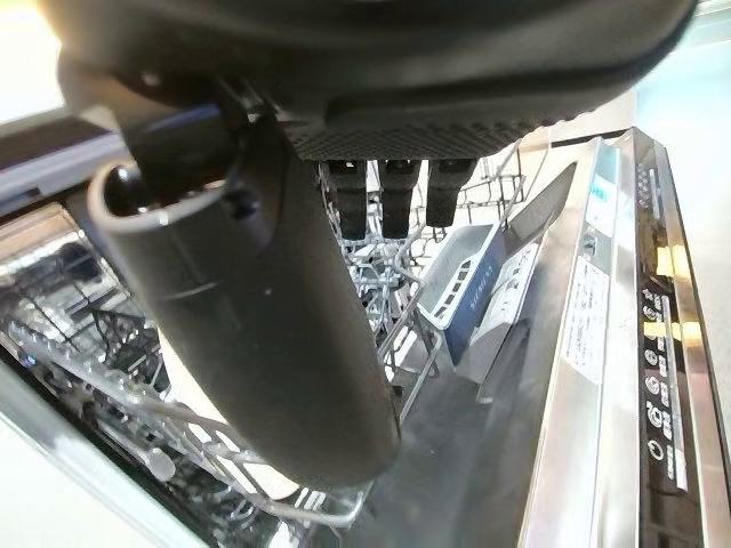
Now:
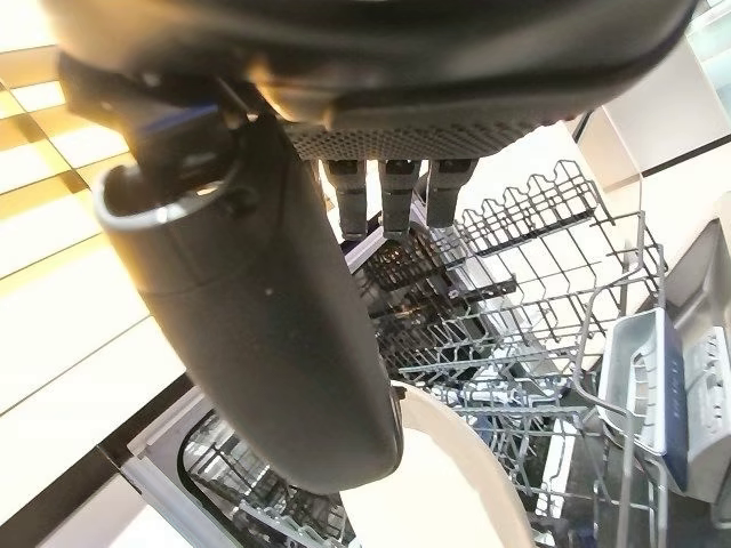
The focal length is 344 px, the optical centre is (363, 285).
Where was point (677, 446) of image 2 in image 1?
[463, 329]
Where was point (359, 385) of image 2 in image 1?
on the gripper
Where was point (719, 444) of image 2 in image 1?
[494, 331]
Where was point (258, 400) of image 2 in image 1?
on the gripper
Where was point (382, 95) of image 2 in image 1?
on the gripper
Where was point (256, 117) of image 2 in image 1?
on the gripper
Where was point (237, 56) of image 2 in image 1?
on the gripper
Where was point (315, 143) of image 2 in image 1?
on the gripper
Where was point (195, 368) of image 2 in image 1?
on the gripper
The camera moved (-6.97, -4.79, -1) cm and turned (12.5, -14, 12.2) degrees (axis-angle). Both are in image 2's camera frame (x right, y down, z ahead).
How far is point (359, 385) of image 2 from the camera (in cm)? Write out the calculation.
Same point in image 1: it moves with the camera, so can't triangulate
Depth: about 7.7 cm
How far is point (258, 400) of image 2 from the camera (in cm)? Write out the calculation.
Same point in image 1: it moves with the camera, so can't triangulate
Depth: about 6.8 cm
